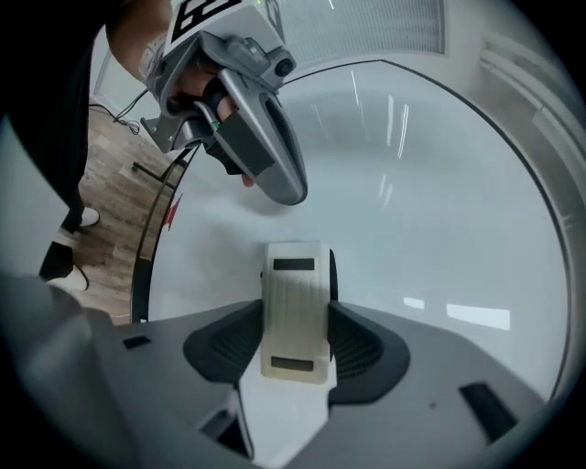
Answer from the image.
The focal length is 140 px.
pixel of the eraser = (295, 312)
